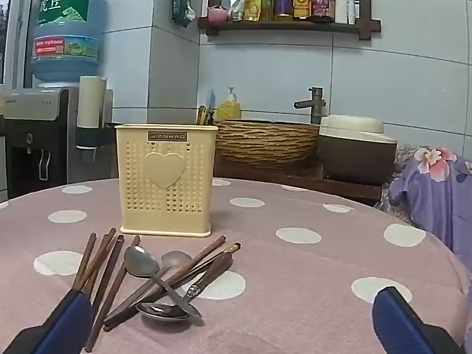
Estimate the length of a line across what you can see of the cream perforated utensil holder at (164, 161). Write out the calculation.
Real span ≈ 13.2 cm
Edges: (119, 178), (212, 181)
Span in pixels = √((212 − 119)² + (181 − 178)²) = 93 px
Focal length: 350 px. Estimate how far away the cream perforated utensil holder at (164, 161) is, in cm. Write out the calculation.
Distance = focal length × real span ÷ span in pixels = 350 × 13.2 ÷ 93 = 49.7 cm
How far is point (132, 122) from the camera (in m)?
1.23
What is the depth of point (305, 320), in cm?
30.2
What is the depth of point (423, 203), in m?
0.85
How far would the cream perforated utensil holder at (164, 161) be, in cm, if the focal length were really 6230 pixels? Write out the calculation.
Distance = focal length × real span ÷ span in pixels = 6230 × 13.2 ÷ 93 = 884.3 cm
